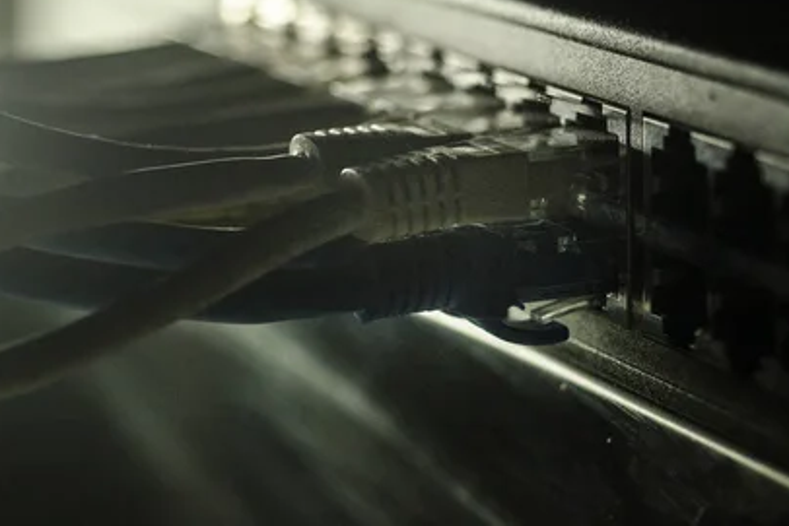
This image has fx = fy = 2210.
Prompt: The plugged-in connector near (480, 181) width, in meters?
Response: about 0.010m

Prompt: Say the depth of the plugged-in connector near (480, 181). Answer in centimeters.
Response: about 26.7cm

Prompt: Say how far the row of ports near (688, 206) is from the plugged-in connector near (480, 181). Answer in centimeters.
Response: about 2.6cm

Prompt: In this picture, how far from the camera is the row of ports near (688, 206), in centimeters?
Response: about 25.7cm

